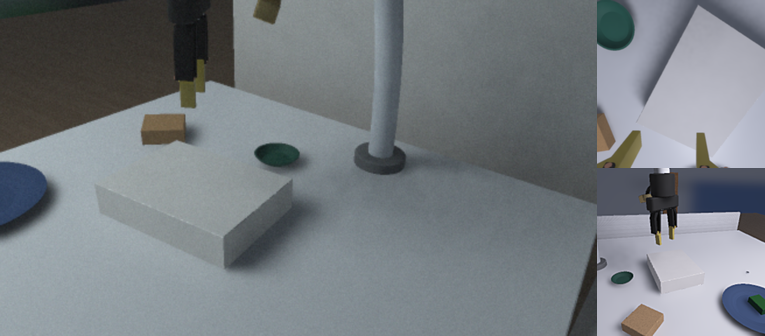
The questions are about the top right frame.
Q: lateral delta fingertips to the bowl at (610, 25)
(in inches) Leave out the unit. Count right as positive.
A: -4.8
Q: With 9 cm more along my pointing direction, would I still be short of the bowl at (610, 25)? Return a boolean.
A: True
